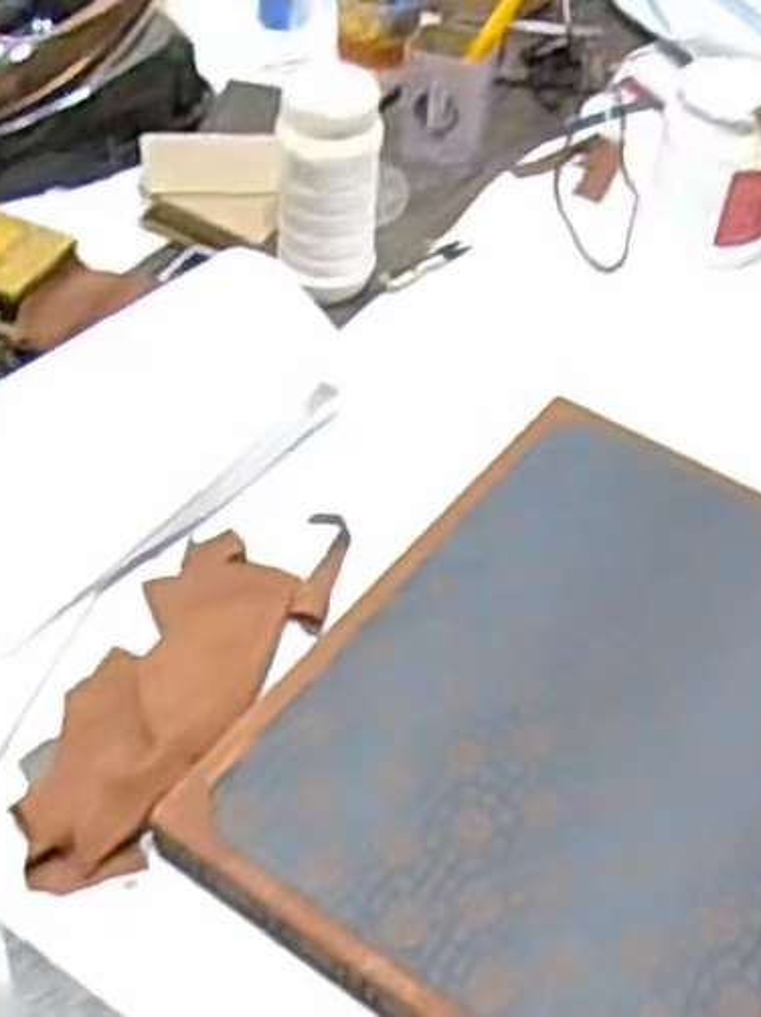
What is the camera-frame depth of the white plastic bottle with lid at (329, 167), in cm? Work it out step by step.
Edge pixels: (329, 60), (329, 304)
Actual span across the line of sight ~ 19.9 cm
Span in pixels = 304 - 60 = 244 px
Focal length ~ 1340 px
Depth = focal length * actual span / span in pixels = 1340 * 19.9 / 244 = 109.3 cm
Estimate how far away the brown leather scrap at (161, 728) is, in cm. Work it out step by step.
Edge pixels: (322, 514), (40, 892)
Actual span across the line of sight ~ 30.4 cm
Span in pixels = sqrt((322 - 40)**2 + (892 - 514)**2) = 472 px
Depth = focal length * actual span / span in pixels = 1340 * 30.4 / 472 = 86.3 cm
